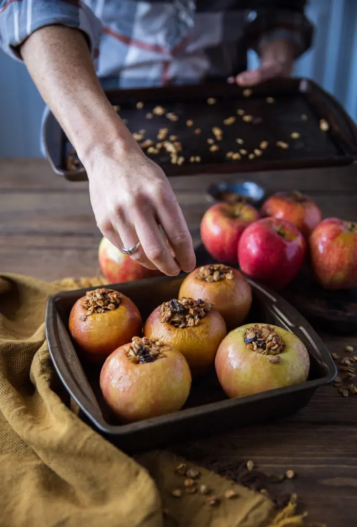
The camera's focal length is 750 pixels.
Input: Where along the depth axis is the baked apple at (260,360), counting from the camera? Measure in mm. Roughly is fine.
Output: 626 mm.
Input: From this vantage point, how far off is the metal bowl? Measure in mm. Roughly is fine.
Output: 1076 mm.
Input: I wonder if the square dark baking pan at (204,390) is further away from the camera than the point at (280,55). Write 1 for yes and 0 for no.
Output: 0
